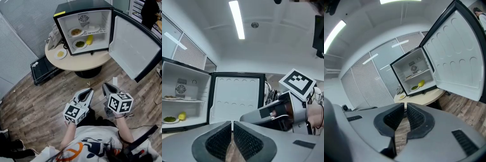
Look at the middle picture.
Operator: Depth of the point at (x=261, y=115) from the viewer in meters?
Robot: About 0.13 m.
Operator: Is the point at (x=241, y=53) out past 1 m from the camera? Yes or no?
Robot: Yes.
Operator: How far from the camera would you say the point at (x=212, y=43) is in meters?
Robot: About 2.36 m.
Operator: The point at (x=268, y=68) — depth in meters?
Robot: About 2.75 m.
